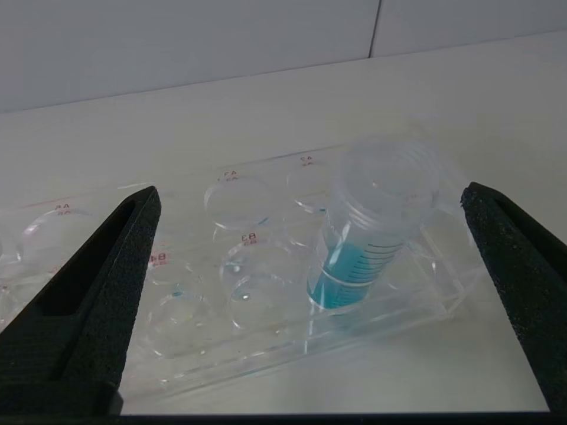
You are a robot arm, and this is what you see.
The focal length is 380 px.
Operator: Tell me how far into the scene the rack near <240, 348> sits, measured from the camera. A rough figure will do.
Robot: about 20 centimetres
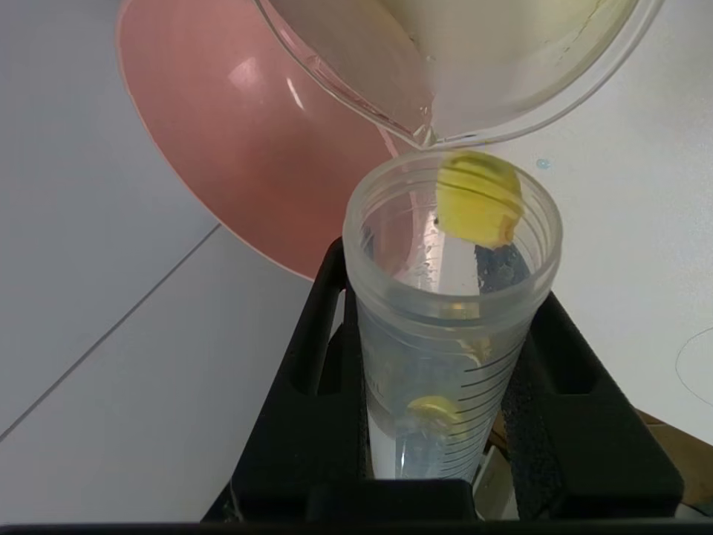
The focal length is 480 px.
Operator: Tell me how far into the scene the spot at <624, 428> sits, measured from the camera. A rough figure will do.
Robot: about 7 centimetres
